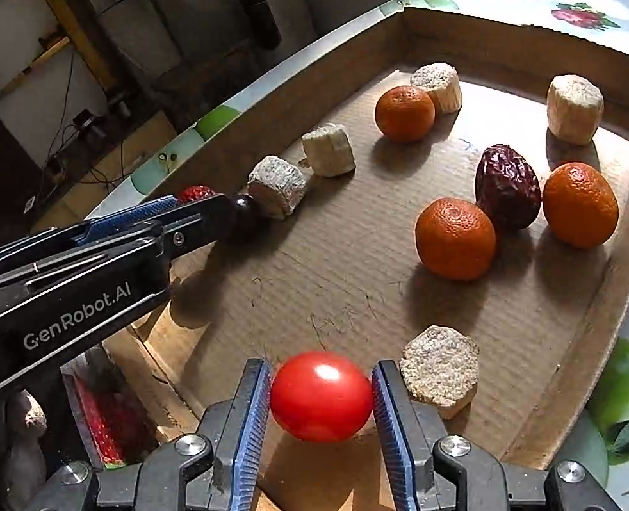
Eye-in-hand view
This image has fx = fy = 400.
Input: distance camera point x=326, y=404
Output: 4.3 in
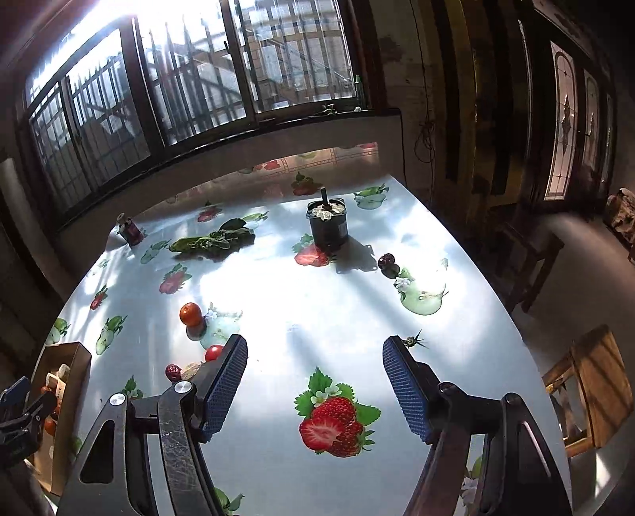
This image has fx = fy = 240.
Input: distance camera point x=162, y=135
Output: 43.1 in
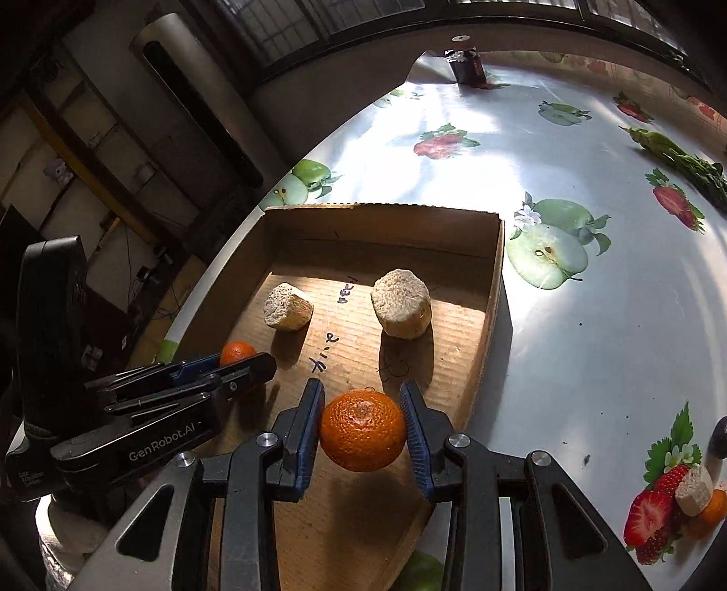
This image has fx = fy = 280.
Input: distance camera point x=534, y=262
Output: 6.1 in
